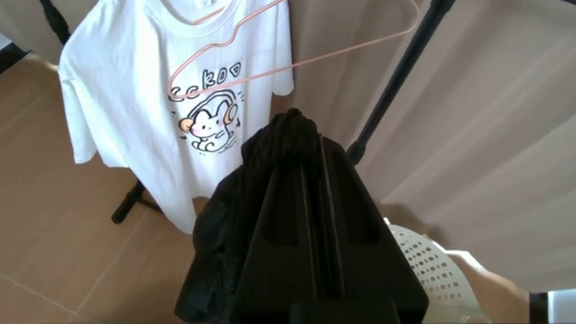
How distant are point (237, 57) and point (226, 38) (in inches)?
2.36

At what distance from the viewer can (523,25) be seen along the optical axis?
0.579 metres

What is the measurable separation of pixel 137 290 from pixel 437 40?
1.295m

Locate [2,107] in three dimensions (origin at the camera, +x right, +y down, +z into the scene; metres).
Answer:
(-1.412, -0.272, 1.520)

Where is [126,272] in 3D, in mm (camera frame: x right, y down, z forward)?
(-638, 436, 1223)

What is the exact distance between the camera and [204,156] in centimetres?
83.6

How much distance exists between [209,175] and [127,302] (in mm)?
663

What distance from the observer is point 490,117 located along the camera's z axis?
766 millimetres

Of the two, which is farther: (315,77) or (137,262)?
(137,262)

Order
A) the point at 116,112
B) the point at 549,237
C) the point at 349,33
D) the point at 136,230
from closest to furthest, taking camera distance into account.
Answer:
the point at 116,112 < the point at 349,33 < the point at 549,237 < the point at 136,230

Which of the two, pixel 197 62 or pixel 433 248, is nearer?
pixel 197 62

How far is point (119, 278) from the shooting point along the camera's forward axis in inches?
47.54

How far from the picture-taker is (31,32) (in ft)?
4.733

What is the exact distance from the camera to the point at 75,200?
1.336 meters

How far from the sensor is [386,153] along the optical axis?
104.9cm

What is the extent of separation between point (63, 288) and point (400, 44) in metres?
1.399

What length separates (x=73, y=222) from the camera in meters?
1.287

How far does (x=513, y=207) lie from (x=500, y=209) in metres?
0.040

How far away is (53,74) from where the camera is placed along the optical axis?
1655 millimetres

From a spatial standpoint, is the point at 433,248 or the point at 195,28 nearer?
the point at 195,28

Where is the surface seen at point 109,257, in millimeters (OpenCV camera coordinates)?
(-717, 385, 1241)

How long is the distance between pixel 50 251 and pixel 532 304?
204.0 centimetres

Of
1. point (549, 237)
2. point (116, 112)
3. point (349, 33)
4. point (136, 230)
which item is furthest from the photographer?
point (136, 230)
